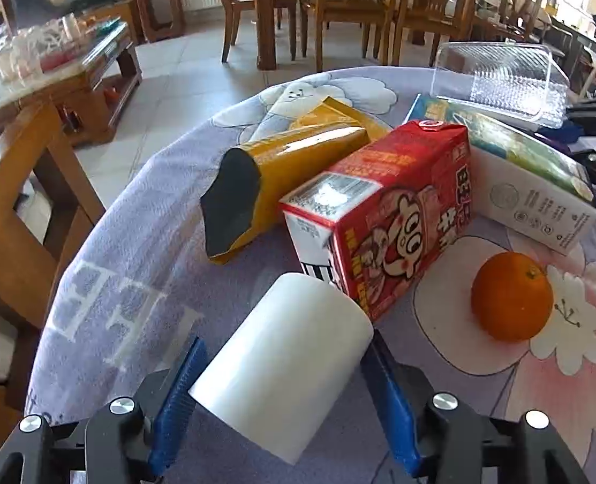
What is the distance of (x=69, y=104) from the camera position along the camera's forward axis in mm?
1207

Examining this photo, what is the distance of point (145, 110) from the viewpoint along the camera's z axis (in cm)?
159.0

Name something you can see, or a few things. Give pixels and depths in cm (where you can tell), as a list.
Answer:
- orange [511,295]: 10.9 cm
- white cup [283,368]: 8.4 cm
- milk carton [532,180]: 13.3 cm
- red drink carton [393,212]: 11.0 cm
- purple flowered cloth [586,464]
- yellow wrapper [286,175]: 11.8 cm

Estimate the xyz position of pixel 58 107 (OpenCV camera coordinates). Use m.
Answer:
(-1.205, -0.711, 1.258)

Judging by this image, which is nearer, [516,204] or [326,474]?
[326,474]

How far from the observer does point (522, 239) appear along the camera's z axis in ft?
0.516

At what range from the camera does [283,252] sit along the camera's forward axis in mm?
148

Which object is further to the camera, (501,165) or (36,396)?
(501,165)

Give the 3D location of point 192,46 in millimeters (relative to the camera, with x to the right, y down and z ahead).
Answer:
(-812, -1561, 2203)

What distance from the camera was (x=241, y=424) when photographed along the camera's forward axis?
7.5 cm

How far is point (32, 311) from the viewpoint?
1.740 feet

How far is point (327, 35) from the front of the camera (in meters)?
2.317

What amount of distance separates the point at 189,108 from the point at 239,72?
484 mm

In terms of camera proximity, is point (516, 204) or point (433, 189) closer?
point (433, 189)

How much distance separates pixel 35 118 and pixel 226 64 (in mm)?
1571

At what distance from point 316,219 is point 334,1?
6.184 feet

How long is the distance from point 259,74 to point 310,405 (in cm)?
204.0

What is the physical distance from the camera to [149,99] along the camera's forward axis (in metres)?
1.666
